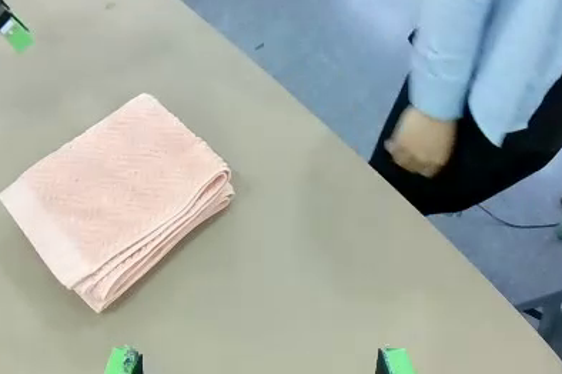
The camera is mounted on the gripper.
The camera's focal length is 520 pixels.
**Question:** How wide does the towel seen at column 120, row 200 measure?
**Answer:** 24.9 centimetres.

